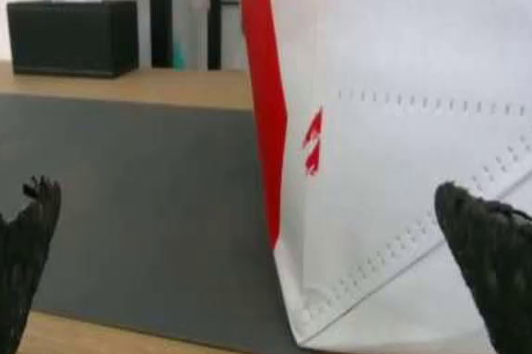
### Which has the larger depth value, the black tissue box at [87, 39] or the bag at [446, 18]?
the black tissue box

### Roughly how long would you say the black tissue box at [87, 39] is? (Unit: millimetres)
229 millimetres

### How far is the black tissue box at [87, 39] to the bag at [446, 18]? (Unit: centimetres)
68.4 centimetres

